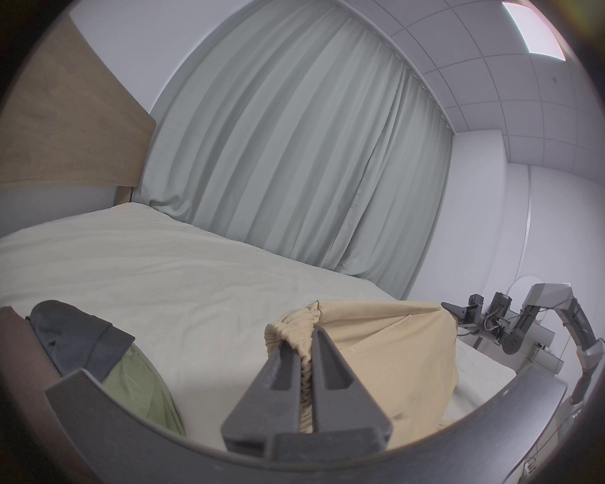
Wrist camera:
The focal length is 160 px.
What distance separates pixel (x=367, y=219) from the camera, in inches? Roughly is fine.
Roughly 53 in from the viewpoint.
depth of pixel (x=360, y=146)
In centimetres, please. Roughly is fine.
Around 115 cm.
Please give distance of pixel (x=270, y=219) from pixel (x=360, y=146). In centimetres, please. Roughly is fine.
Roughly 92 cm in a straight line.
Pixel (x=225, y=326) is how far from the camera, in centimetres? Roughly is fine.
The camera is 28 cm from pixel (x=225, y=326).
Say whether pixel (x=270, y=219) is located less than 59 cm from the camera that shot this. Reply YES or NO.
NO.
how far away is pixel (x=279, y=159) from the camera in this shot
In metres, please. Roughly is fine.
Roughly 0.97 m.
